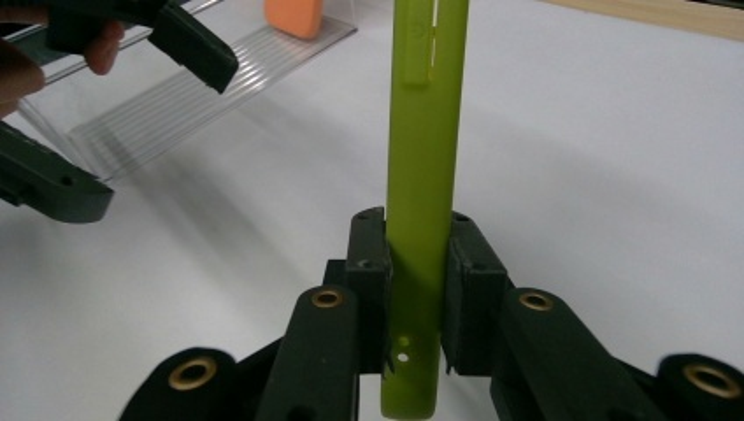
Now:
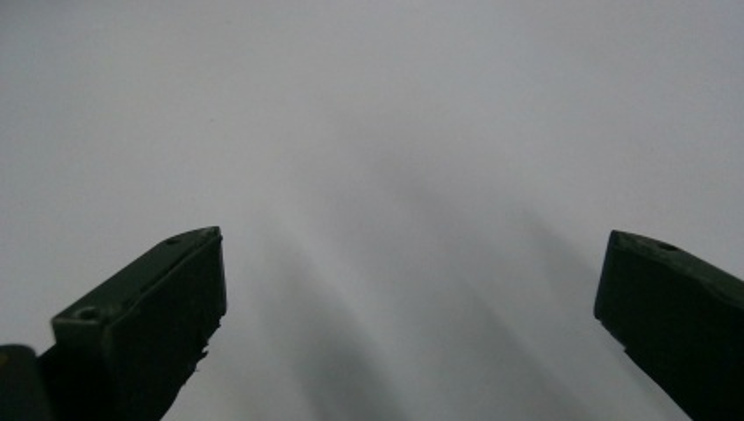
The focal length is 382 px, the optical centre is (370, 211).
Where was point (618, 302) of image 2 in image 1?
on the gripper
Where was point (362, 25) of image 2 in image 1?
[342, 217]
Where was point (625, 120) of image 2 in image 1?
[611, 304]
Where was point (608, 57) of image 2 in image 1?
[582, 226]
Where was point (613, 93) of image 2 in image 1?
[594, 272]
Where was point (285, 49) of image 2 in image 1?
[271, 255]
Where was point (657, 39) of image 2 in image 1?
[626, 199]
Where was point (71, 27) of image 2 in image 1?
[76, 249]
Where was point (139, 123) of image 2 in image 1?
[138, 361]
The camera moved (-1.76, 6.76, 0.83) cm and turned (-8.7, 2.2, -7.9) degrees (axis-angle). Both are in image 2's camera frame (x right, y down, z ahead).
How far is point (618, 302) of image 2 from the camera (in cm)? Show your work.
In image 1: it moves with the camera, so can't triangulate
Depth by eye ≈ 8.4 cm
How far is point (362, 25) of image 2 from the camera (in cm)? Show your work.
In image 1: (342, 217)
Lens distortion: small
Corrected for the turn = (342, 217) rotated by (8.7, -2.2, 7.9) degrees = (330, 154)
Parallax in y = 154 − 25 = 129 px
Pixels from centre = 154 − 211 = -57 px
Depth = (focal length × move down − pixels from centre × move ahead) / parallax = (382 × 6.76 − (-57) × 0.83) / 129 = (2582.32 − (-47.31)) / 129 = 2629.63 / 129 = 20.4 cm
